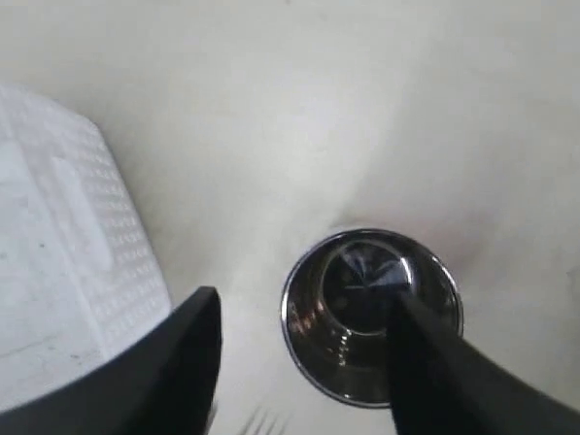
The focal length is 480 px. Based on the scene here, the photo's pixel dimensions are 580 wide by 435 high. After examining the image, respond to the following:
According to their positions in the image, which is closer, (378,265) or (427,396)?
(427,396)

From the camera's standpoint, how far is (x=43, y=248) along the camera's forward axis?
278 mm

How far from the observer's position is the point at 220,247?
0.26m

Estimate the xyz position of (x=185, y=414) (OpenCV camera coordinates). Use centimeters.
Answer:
(-1.9, 3.6, 9.0)

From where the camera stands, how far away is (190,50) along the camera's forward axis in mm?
259

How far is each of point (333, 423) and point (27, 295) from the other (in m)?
0.19

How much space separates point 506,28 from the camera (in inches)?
9.36

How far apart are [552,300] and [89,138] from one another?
249 mm

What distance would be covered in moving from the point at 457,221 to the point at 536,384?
0.301ft

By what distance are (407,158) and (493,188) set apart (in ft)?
0.15

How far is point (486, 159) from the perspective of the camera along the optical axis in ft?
0.80

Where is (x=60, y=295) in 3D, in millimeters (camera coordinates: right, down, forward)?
(-132, 45, 279)

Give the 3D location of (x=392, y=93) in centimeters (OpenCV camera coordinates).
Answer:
(5.3, -6.4, 24.6)

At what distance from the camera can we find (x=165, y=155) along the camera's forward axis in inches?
10.40

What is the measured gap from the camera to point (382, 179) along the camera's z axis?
0.822ft

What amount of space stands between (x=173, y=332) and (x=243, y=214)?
0.563 ft

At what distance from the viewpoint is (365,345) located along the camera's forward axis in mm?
243

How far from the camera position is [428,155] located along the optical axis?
9.72 inches

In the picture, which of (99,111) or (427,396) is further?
(99,111)
